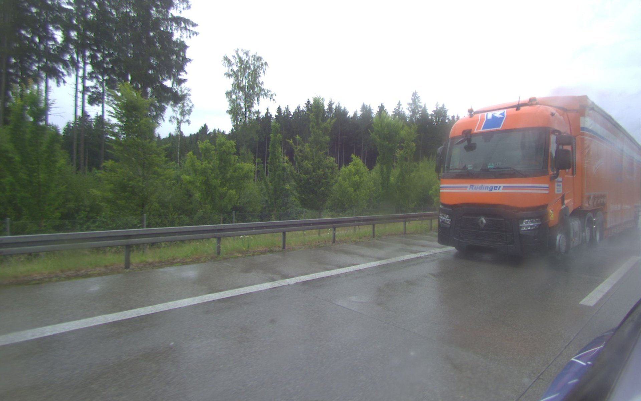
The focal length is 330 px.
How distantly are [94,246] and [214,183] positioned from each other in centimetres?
506

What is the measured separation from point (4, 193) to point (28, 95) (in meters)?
2.45

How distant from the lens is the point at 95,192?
31.1 ft

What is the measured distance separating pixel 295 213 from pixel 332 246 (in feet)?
81.9

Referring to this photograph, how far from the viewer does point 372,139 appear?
17825 millimetres

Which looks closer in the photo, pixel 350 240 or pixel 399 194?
pixel 350 240

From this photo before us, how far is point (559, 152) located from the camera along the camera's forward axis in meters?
6.88

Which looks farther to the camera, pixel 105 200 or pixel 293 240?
pixel 293 240

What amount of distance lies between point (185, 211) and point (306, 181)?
54.7 ft

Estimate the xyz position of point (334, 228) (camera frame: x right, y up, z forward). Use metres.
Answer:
(0.59, -0.97, 10.65)

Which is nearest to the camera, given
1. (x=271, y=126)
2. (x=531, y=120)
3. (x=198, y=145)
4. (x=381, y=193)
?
(x=531, y=120)

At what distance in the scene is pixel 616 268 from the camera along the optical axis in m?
6.83

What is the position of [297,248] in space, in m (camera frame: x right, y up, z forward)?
(-0.51, -1.41, 9.31)

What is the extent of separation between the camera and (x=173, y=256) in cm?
874

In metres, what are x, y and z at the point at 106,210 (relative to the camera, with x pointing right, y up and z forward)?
(-6.12, -0.38, 9.66)

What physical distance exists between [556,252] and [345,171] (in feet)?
34.0

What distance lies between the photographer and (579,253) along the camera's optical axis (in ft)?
26.8

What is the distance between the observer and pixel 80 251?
6240mm

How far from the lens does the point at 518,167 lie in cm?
1102

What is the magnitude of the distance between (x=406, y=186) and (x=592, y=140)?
10.9 m

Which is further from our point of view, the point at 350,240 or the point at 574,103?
the point at 350,240

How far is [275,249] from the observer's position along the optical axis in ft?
31.6

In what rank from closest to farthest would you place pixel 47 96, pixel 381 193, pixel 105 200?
1. pixel 47 96
2. pixel 105 200
3. pixel 381 193
